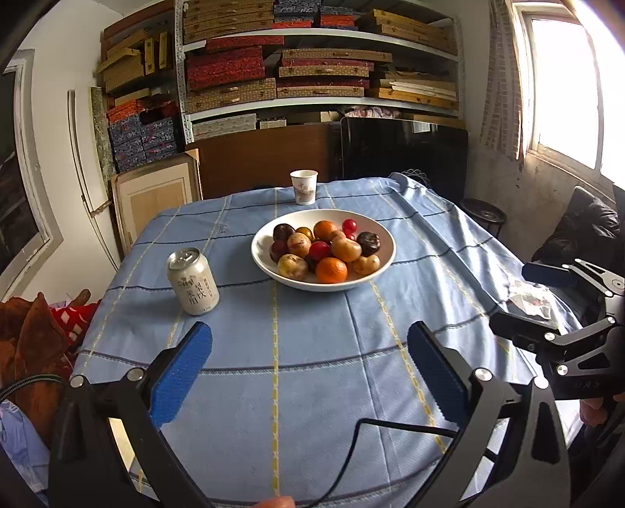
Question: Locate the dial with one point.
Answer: No dial in view, so I can't say.

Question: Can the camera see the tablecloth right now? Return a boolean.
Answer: true

